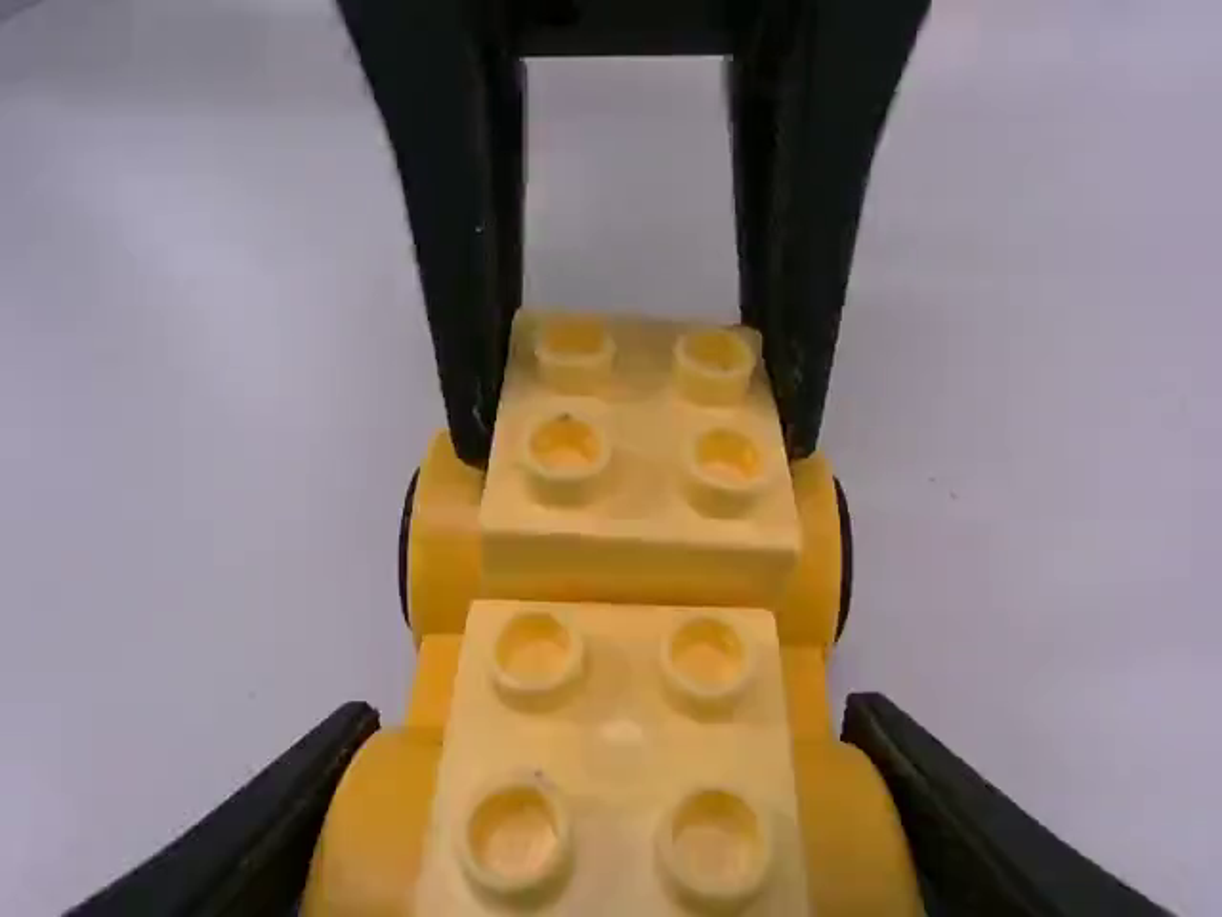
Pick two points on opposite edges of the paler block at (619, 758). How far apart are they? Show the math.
Physical size ≈ 3.1 cm
Opposite edges: (442, 758), (789, 758)
Size in the image = 789 - 442 = 347 px
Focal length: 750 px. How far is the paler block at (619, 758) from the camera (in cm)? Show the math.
Distance from the camera = focal length * physical size / size in the image = 750 * 3.1 / 347 = 6.7 cm
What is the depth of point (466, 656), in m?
0.07
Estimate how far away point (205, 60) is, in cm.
28.3
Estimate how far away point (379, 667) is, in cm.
11.6
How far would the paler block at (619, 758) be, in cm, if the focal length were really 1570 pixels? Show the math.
Distance from the camera = focal length * physical size / size in the image = 1570 * 3.1 / 347 = 14.0 cm
